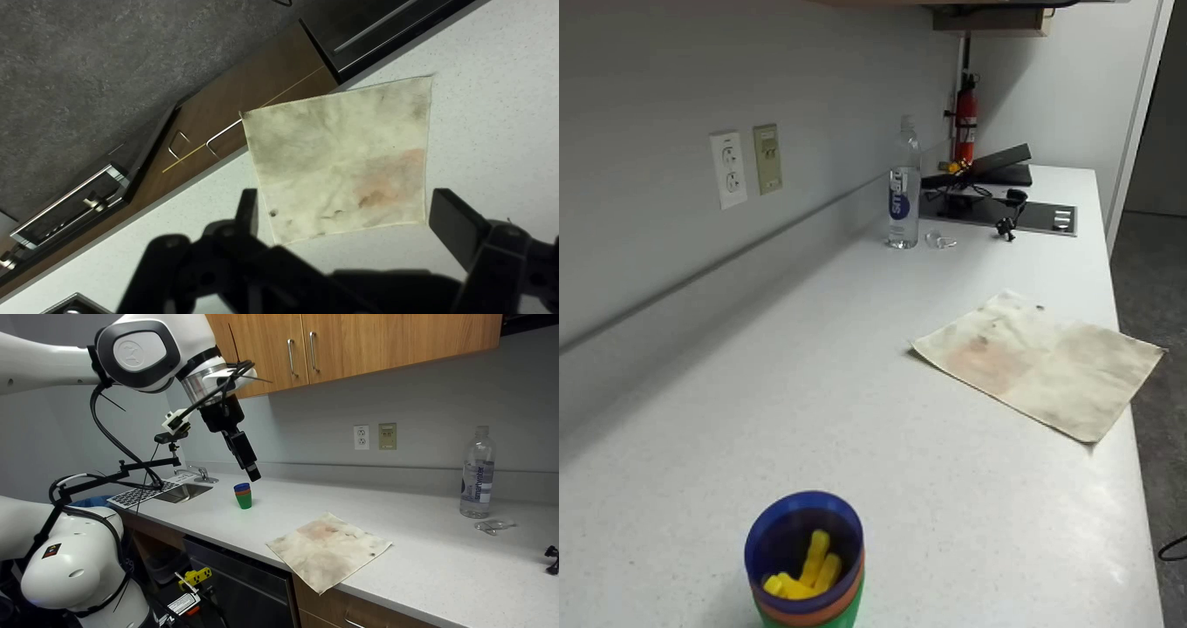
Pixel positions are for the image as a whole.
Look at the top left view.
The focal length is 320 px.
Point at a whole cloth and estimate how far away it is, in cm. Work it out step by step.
Location: (341, 153)
Opposite edges: (256, 176), (426, 148)
Size in pixels = √((426 − 256)² + (176 − 148)²) = 172 px
True size ≈ 29.0 cm
Distance = focal length × true size / size in pixels = 320 × 29.0 / 172 = 54.0 cm
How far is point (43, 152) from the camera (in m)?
1.52
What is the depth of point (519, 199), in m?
0.61
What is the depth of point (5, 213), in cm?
168.3
